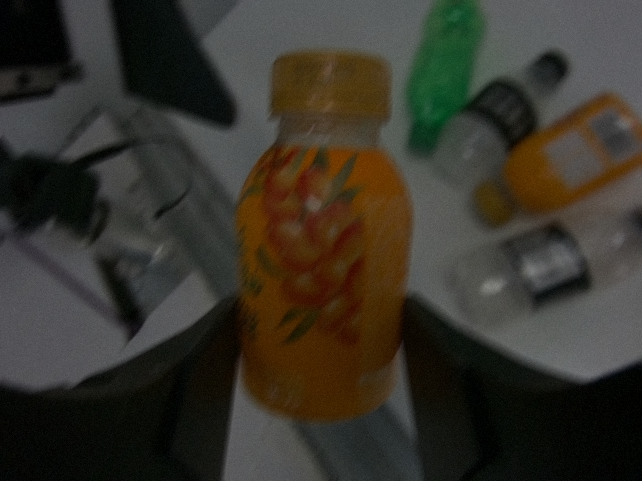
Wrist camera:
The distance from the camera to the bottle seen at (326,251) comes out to eleven centimetres.
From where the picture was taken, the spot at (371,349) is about thirteen centimetres away.
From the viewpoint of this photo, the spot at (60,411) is five centimetres away.
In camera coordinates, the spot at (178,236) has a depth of fifty-one centimetres.
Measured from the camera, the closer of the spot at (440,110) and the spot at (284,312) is the spot at (284,312).
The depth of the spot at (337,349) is twelve centimetres.
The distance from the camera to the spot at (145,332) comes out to forty-seven centimetres.
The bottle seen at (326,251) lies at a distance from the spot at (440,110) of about thirty centimetres.
